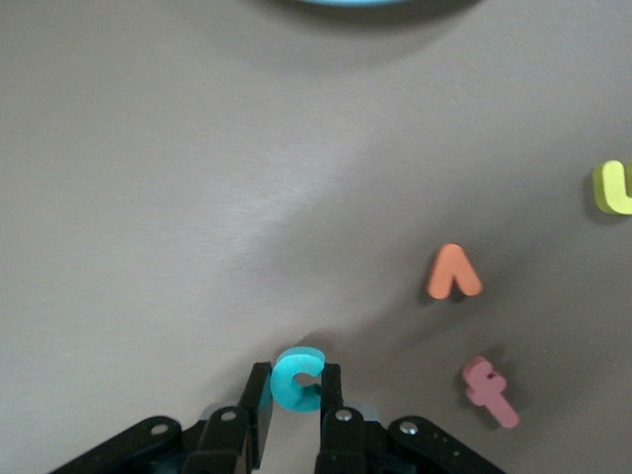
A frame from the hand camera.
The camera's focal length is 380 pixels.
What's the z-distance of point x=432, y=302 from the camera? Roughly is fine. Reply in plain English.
Point x=432, y=302 lies at roughly 18 centimeters from the camera.

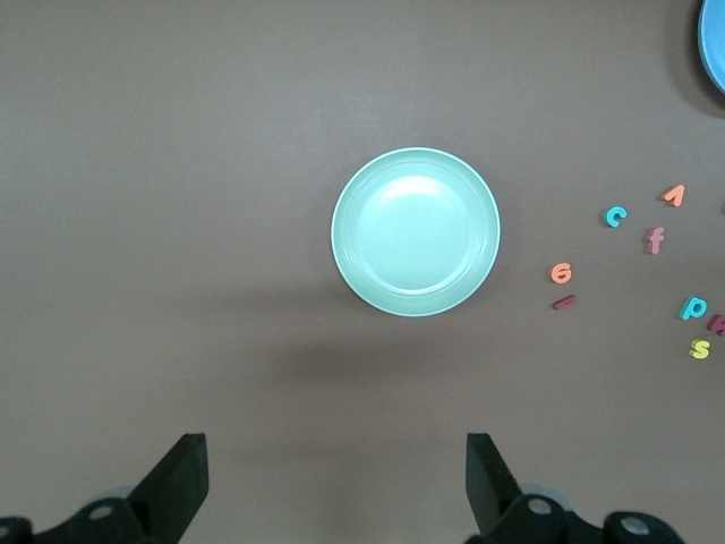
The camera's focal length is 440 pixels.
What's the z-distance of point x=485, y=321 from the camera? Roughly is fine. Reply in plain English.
Point x=485, y=321 lies at roughly 56 centimeters from the camera.

